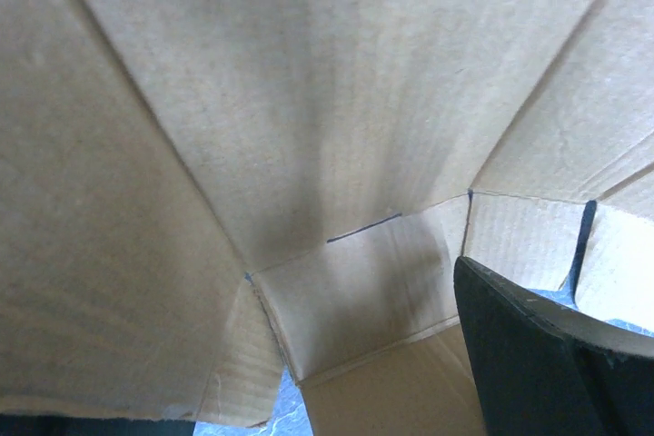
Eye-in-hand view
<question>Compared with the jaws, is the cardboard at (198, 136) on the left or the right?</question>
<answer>The answer is left.</answer>
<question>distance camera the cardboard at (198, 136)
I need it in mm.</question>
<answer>Approximately 77 millimeters.</answer>
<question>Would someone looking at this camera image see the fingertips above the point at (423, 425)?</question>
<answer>Yes.</answer>
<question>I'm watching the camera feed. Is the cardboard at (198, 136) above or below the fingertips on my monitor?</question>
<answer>In the shot, the cardboard at (198, 136) is above the fingertips.</answer>
